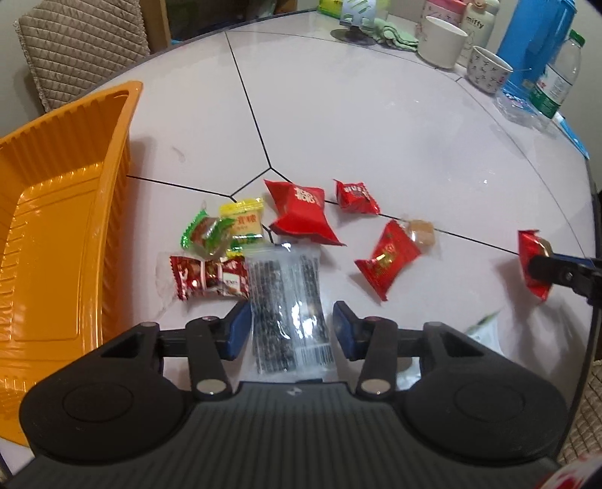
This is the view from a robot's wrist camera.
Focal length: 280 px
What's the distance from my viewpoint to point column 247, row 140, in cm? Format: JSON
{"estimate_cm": 25.1}
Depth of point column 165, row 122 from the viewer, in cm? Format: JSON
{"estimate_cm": 26.2}
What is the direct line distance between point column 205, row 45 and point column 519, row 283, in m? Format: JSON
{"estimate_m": 0.539}
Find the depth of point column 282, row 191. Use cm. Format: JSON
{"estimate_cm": 19.1}
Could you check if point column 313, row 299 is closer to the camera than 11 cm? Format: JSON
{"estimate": false}
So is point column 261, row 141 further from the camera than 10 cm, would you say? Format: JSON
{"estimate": true}
